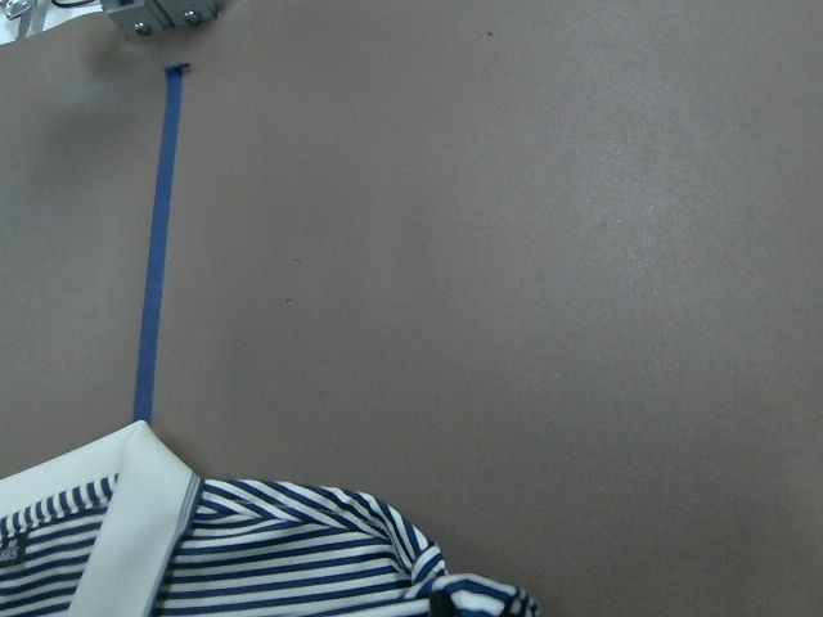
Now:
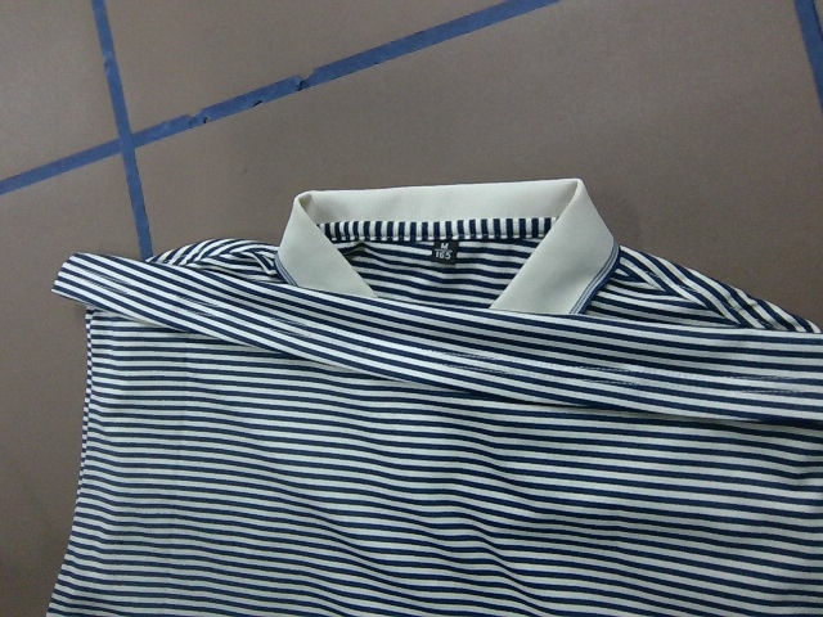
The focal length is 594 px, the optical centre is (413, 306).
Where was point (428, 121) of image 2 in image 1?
out of view
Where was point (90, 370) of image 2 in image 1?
out of view
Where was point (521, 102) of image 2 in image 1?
out of view
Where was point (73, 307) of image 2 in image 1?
out of view
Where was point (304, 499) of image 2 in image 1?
out of view
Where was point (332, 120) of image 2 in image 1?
out of view
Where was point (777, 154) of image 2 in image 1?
out of view
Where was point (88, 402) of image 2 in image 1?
out of view
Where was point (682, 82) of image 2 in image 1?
out of view
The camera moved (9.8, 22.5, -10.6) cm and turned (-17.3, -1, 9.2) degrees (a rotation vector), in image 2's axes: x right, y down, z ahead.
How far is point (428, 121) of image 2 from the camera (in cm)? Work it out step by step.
Match in image 1: out of view, so can't triangulate
Depth by eye ~ 33.8 cm
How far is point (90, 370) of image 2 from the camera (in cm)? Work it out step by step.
Match in image 1: out of view, so can't triangulate
Depth by eye ~ 38.6 cm
